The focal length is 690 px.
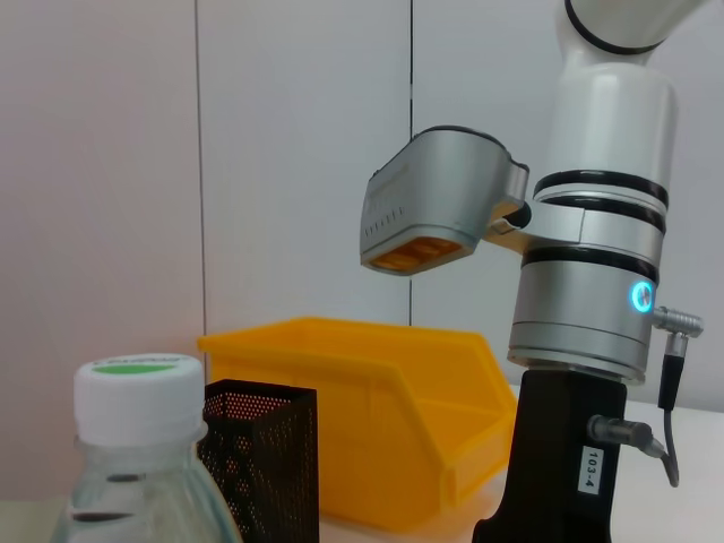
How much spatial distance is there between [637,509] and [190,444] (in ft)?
1.395

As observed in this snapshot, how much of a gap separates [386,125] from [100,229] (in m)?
0.444

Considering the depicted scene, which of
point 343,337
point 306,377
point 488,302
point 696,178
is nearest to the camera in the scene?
point 306,377

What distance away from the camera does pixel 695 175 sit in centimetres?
77.3

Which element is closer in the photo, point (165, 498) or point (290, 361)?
point (165, 498)

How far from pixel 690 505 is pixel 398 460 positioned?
0.232 metres

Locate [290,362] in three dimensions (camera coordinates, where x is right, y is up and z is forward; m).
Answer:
(-0.046, -0.062, 0.488)

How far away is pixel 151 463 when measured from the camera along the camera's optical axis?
0.566 feet

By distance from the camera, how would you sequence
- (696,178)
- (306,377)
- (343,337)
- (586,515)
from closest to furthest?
(586,515), (306,377), (343,337), (696,178)

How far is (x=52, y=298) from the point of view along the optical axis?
1.568ft

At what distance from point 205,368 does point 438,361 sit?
20.4 cm

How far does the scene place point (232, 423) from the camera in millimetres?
364

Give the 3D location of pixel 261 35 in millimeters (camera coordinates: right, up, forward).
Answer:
(-87, 224, 650)

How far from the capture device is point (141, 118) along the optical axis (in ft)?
1.757

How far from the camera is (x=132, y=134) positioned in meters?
0.529

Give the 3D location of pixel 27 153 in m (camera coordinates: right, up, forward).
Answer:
(-0.215, 0.080, 0.457)

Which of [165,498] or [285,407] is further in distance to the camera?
[285,407]

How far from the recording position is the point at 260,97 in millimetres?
653

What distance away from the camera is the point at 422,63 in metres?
0.889

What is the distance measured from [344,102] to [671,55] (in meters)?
0.365

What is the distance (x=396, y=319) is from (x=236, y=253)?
0.330 metres

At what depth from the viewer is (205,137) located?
59.4 cm

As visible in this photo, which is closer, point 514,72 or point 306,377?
point 306,377
